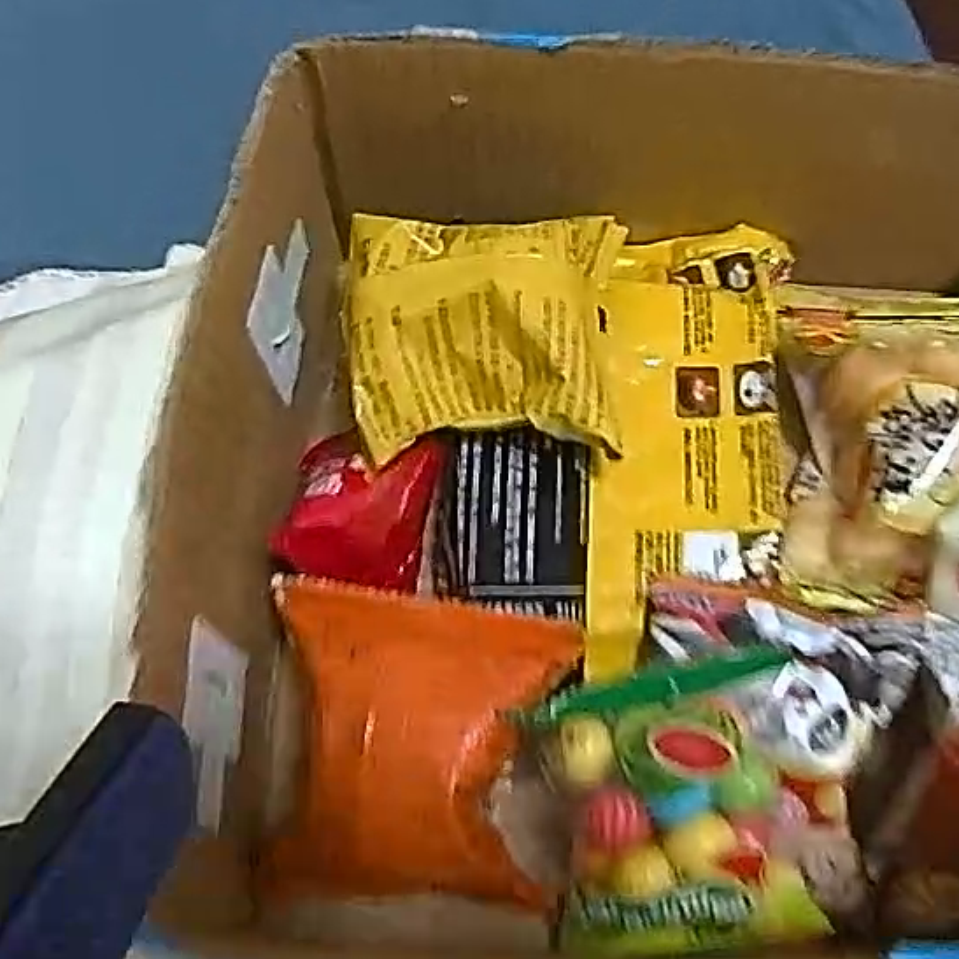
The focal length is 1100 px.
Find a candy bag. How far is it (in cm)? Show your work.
Position in the image: (358, 521)
Endpoints: (299, 492), (428, 518)
Size in the image = sqrt((428 - 299)^2 + (518 - 492)^2) = 132 px
Actual size: about 3.6 cm
Depth = focal length * actual size / size in the image = 1100 * 3.6 / 132 = 30.0 cm
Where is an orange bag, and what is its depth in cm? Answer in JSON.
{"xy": [418, 686], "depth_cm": 27.3}
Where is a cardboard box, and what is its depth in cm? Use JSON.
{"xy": [884, 172], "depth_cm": 32.8}
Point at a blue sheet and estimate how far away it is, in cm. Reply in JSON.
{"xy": [48, 6], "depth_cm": 102.7}
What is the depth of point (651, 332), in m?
0.321
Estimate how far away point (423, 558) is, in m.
0.290
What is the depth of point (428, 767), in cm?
26.7
